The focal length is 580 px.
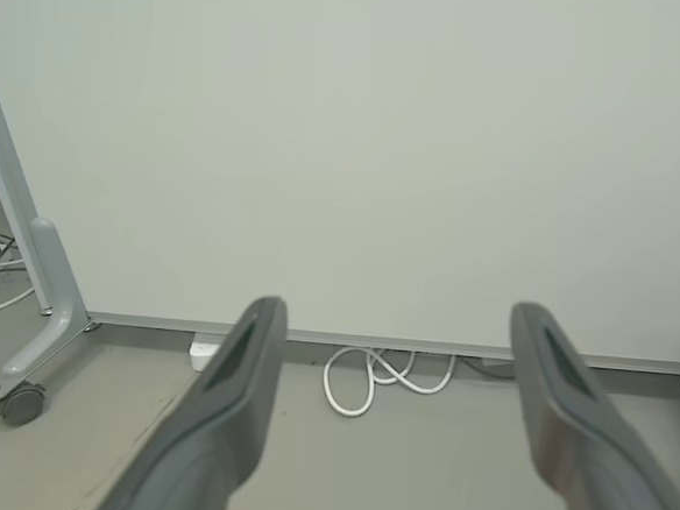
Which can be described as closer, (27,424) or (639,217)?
(639,217)

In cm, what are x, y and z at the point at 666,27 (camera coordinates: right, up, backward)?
(32.7, 23.1, -54.8)

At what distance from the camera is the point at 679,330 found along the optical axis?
68.9cm

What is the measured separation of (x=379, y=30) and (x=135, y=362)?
658mm

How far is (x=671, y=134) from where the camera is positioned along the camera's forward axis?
590 mm

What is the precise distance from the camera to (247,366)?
89 mm

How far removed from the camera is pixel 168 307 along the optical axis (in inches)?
36.30

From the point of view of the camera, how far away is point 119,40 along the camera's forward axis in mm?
736

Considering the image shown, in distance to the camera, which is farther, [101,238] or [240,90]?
[101,238]

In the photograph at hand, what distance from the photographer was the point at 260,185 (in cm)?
77.1

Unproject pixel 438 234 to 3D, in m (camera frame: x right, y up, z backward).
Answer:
(0.126, 0.027, -0.727)

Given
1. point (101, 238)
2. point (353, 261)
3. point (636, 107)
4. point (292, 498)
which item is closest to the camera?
point (636, 107)

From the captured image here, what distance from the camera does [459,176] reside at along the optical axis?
0.68m

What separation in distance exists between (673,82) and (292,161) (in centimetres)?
44.6

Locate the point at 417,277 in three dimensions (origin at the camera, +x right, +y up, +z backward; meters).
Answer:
(0.104, -0.030, -0.766)

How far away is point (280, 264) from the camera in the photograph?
0.82 metres

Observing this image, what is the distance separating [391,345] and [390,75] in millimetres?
379

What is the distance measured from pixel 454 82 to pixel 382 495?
492 millimetres

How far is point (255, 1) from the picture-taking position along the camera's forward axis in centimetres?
66.4

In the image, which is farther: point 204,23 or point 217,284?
point 217,284

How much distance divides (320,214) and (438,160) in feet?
0.57

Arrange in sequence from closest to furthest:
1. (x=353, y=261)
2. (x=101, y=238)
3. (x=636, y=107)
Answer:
(x=636, y=107) → (x=353, y=261) → (x=101, y=238)

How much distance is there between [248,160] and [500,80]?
32.9 cm
